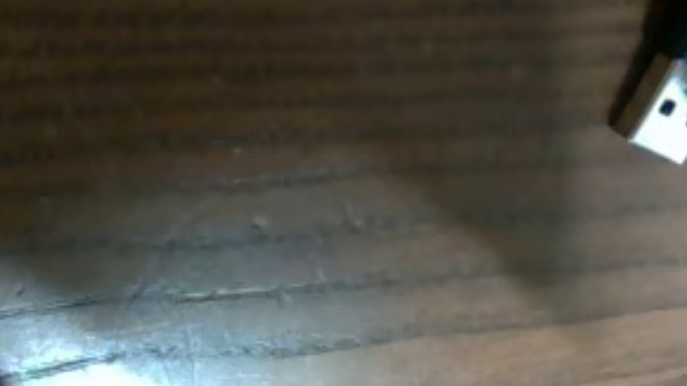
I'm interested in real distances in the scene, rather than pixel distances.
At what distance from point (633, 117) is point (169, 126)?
64 millimetres

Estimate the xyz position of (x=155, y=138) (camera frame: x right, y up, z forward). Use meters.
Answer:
(-0.021, 0.006, 0.090)

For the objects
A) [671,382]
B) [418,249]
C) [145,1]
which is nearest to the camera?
[145,1]

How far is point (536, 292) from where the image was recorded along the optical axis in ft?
0.378

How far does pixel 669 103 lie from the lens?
0.109 meters

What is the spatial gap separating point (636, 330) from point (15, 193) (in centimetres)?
9.6

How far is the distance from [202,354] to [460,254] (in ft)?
0.125

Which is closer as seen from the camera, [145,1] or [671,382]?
[145,1]

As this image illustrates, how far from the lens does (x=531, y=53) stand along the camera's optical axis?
0.103 m

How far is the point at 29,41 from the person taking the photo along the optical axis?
0.082 meters

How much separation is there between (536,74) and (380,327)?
4.0cm

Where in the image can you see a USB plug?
(676, 107)

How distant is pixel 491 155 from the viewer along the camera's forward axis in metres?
0.105

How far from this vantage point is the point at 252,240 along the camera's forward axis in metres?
0.097

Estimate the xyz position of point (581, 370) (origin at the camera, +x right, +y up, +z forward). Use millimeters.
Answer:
(39, -29, 123)

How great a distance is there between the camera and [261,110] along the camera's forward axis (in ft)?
0.304

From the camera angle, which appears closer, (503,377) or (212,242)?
(212,242)

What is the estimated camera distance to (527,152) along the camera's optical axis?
0.107 metres
